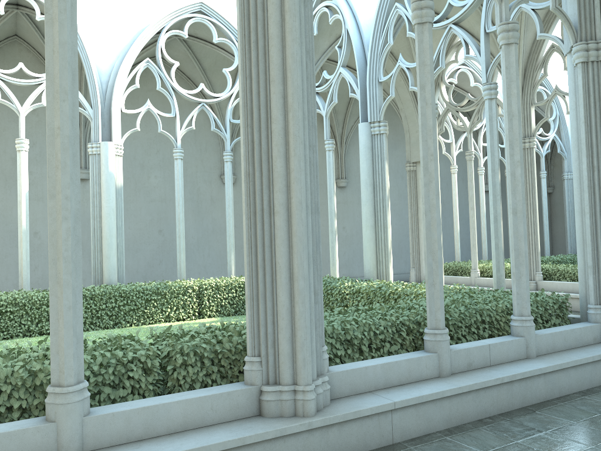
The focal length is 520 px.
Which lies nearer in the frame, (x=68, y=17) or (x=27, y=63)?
(x=68, y=17)

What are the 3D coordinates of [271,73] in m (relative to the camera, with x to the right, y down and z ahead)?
(-0.23, -1.21, 4.14)

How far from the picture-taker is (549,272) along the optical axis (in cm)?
1285

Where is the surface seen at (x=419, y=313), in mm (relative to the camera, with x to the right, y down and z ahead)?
(1267, 935, 5547)

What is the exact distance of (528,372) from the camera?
511cm

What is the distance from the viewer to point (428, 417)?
4511 mm

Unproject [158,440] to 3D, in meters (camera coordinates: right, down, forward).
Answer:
(-0.98, 1.48, 3.60)

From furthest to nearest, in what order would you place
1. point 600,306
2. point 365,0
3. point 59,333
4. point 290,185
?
point 365,0, point 600,306, point 290,185, point 59,333

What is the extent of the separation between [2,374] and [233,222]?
968cm

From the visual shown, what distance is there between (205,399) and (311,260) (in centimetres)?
133

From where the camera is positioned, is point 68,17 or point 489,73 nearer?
point 68,17

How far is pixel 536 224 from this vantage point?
1261 cm

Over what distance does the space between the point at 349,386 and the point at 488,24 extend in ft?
20.5

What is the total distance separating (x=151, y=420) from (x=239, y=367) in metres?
0.98

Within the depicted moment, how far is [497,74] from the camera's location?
13691 millimetres

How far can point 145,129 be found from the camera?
16342mm

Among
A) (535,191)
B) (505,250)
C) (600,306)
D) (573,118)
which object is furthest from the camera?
(505,250)

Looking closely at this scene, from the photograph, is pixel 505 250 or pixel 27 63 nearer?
pixel 27 63

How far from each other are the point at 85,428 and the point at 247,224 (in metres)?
1.82

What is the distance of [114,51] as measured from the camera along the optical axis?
12.5 m

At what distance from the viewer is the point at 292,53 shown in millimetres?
4097

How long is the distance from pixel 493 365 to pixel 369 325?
1.38 meters

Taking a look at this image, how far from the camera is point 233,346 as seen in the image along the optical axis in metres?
4.42
